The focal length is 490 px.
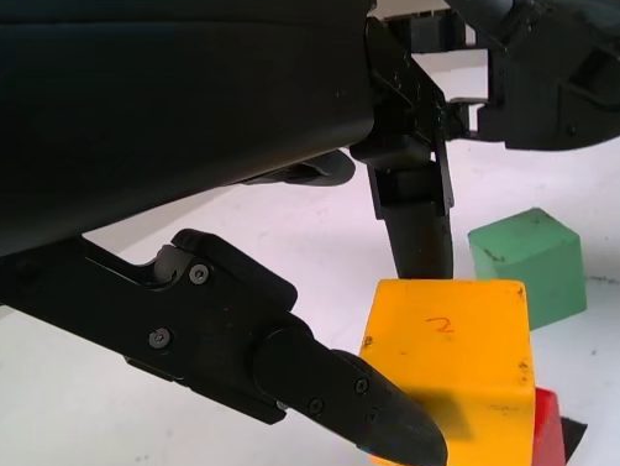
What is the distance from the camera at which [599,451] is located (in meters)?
0.19

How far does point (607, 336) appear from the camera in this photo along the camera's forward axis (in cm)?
23.3

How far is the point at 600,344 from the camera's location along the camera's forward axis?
23.1 cm

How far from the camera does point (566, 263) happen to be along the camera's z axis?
9.50 inches

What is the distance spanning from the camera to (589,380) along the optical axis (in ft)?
0.71

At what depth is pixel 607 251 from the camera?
288mm
